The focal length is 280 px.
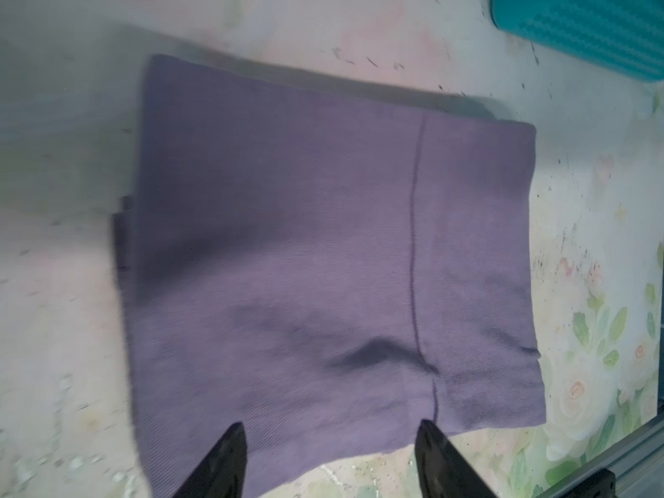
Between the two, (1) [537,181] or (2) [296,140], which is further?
(1) [537,181]

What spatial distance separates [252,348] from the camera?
16.4cm

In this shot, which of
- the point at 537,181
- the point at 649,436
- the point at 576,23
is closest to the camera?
the point at 576,23

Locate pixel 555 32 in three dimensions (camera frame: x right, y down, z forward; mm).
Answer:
(201, -181, 264)

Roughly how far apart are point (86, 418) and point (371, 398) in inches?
7.09

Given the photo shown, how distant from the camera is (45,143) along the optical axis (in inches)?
6.19

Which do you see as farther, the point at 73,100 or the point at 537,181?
the point at 537,181

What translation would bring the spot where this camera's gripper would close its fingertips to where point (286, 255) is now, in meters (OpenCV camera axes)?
(-0.027, -0.052, 0.077)

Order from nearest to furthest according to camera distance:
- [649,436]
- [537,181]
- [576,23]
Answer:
[576,23], [537,181], [649,436]

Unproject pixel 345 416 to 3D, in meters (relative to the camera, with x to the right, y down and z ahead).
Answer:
(0.009, 0.103, 0.177)

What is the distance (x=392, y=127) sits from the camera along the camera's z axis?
0.204 metres

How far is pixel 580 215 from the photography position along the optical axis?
0.351 meters

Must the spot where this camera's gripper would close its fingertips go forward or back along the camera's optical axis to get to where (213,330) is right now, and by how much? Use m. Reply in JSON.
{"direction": "forward", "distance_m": 0.073}

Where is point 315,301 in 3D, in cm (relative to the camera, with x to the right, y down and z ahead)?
(-1.1, 3.2, 17.3)

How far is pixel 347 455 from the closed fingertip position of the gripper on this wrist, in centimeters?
12.5

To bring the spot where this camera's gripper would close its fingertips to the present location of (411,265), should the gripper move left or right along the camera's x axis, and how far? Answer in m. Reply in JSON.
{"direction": "right", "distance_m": 0.058}

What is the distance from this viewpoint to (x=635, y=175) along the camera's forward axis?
394 millimetres

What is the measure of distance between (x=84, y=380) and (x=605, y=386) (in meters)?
0.612

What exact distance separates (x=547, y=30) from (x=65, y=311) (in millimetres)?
423

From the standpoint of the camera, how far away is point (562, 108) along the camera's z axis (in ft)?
1.067

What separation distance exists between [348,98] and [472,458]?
1.172 ft

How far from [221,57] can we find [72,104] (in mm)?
88

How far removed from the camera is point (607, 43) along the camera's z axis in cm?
28.1

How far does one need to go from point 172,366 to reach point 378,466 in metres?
0.200

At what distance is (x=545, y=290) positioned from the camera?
33.2 cm

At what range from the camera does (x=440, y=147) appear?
215mm

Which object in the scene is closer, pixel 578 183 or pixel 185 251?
pixel 185 251
